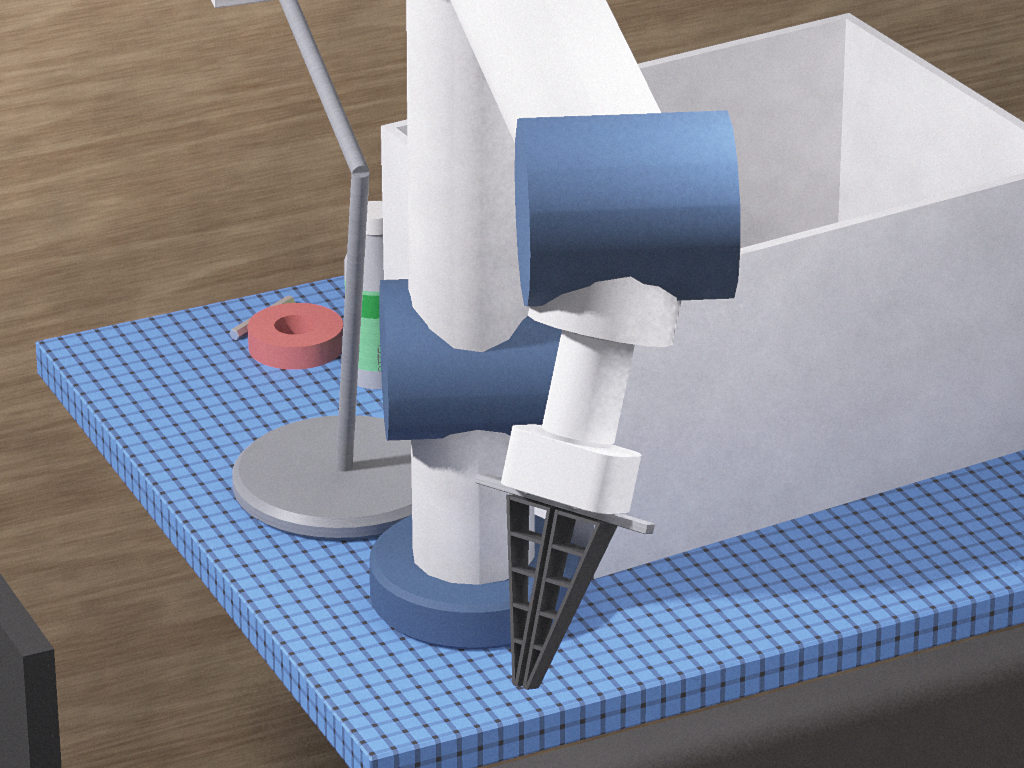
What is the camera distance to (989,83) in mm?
3901

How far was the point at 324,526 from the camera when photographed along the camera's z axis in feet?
9.694

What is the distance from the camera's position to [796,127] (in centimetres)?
322.7

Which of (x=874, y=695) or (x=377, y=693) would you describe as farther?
(x=874, y=695)

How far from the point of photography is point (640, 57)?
3.721m

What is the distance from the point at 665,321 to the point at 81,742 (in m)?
1.523

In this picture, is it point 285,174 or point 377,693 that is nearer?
point 377,693

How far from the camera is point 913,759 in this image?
13.153ft

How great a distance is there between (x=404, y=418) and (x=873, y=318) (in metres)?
0.372

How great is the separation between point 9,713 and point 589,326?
1.625ft

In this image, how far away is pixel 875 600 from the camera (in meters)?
2.893

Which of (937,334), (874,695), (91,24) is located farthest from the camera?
(874,695)

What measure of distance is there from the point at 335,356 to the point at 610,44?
2.628ft

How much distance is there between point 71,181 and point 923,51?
0.815 m

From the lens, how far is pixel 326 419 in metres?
3.079

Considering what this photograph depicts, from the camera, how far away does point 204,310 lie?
3.268m

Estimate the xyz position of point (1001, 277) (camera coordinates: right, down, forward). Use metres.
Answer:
(0.343, -0.075, 2.992)

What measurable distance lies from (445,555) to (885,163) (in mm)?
565

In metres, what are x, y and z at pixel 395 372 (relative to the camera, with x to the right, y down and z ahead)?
(-0.075, -0.007, 2.753)

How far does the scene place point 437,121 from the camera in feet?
8.722

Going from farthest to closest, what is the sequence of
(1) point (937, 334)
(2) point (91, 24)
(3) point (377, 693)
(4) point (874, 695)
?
1. (4) point (874, 695)
2. (2) point (91, 24)
3. (1) point (937, 334)
4. (3) point (377, 693)

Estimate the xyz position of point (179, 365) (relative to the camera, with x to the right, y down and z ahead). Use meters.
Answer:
(-0.249, -0.014, 3.190)
